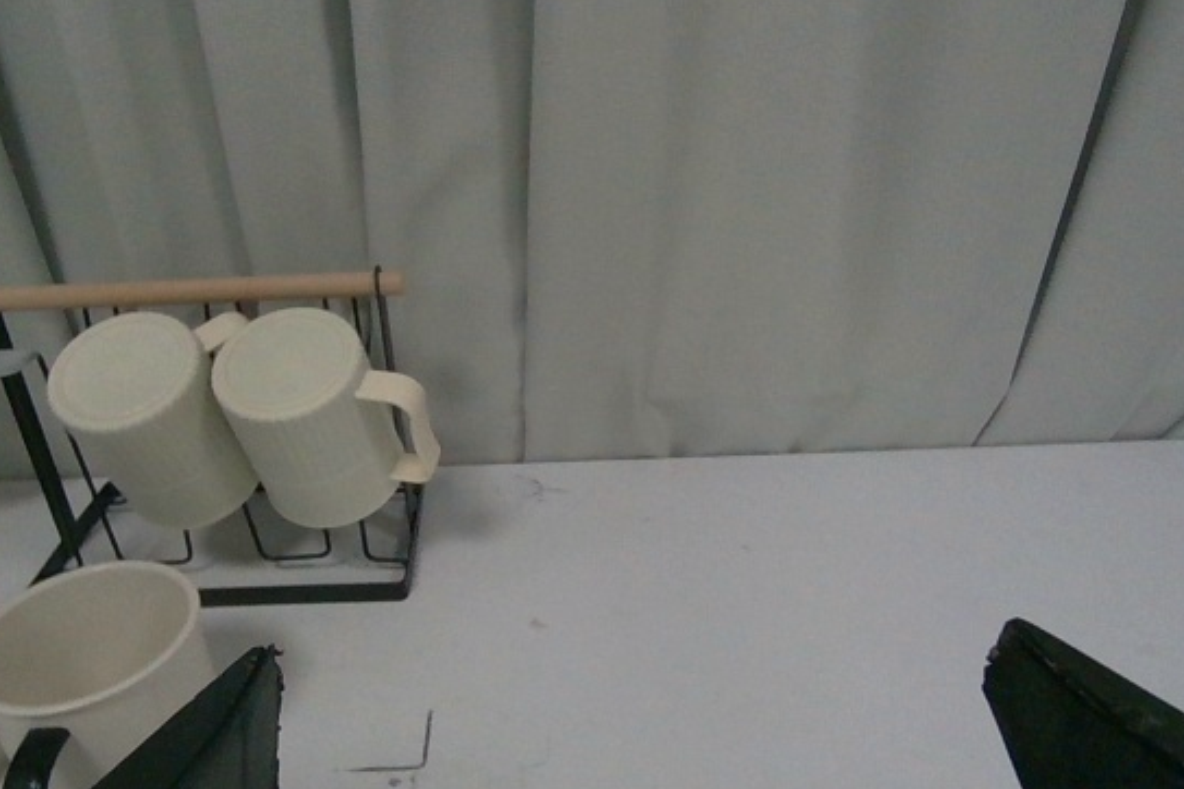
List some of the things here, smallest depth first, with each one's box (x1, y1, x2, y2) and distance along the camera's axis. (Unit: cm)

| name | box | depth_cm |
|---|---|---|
| white mug | [48, 312, 257, 527] | 40.7 |
| white mug | [212, 307, 440, 530] | 42.1 |

